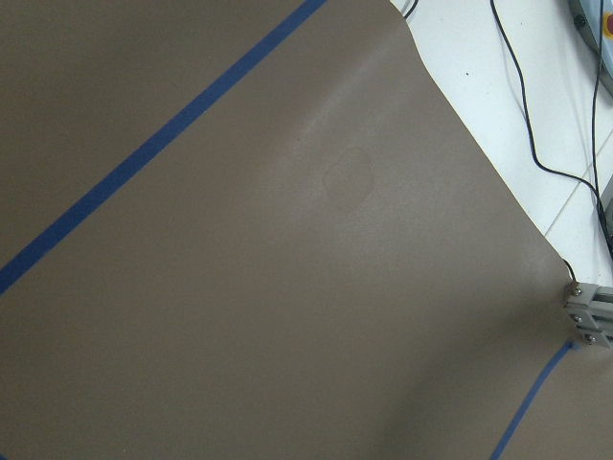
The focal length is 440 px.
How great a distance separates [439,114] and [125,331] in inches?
11.59

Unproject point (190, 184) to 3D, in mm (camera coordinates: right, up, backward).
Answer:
(-76, 31, -291)

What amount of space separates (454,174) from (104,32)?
0.285 m

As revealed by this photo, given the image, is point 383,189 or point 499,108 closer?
point 383,189

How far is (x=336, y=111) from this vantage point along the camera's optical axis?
0.336 metres

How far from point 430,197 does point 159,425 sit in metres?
0.266

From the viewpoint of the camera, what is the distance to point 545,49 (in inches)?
23.39

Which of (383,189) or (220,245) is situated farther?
(383,189)

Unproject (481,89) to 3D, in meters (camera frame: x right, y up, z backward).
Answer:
(0.214, 0.174, -0.544)

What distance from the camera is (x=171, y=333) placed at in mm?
286

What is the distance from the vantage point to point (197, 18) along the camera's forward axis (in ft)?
0.956

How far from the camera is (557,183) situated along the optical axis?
0.605 metres

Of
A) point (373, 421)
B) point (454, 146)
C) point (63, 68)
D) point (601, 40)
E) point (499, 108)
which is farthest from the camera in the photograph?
point (601, 40)

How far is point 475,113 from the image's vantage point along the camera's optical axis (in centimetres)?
54.0

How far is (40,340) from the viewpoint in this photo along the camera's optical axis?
0.837ft

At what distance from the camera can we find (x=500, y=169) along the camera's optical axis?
55.8 centimetres

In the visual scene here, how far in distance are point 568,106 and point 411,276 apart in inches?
16.77

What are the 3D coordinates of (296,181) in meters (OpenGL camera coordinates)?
(-0.007, 0.037, -0.323)

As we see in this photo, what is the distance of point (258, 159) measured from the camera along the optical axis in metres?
0.310

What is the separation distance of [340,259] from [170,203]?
0.131 m

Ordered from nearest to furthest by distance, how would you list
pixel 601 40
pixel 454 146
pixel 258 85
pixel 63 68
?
pixel 63 68 < pixel 258 85 < pixel 454 146 < pixel 601 40

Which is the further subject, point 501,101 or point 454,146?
point 501,101

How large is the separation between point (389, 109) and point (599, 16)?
0.451 metres
